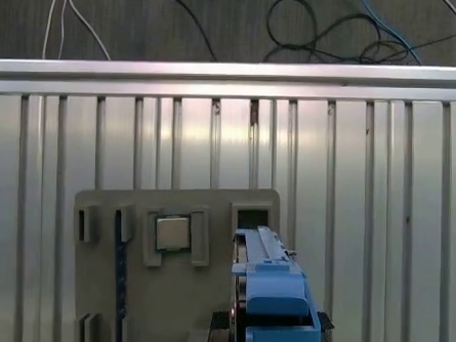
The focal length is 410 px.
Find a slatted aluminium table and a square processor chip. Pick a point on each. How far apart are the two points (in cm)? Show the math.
Slatted aluminium table: pixel (427, 232), depth ≈ 41.8 cm
Square processor chip: pixel (172, 232), depth ≈ 40.2 cm
Difference across the image ≈ 26.1 cm
Depth difference = 41.8 − 40.2 = 1.6 cm
Straight-line distance = √(difference across the image² + depth difference²) = √(26.1² + 1.6²) = 26.1 cm
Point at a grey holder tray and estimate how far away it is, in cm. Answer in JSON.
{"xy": [176, 204], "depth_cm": 41.0}
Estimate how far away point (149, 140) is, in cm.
42.2
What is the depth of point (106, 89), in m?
0.423
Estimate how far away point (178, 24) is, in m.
1.277
